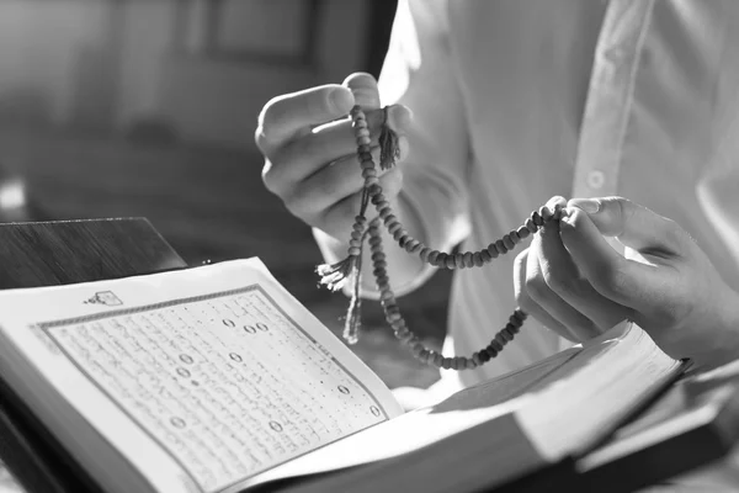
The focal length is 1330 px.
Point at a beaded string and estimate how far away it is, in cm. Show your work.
Pixel: (413, 247)
Opposite edges: (351, 111), (489, 360)
Apparent size = √((489 − 351)² + (360 − 111)²) = 285 px
Actual size ≈ 15.5 cm
Depth = focal length × actual size ÷ apparent size = 1330 × 15.5 ÷ 285 = 72.3 cm
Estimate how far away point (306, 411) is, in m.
0.597
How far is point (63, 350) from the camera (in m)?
0.556
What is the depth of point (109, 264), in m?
0.643
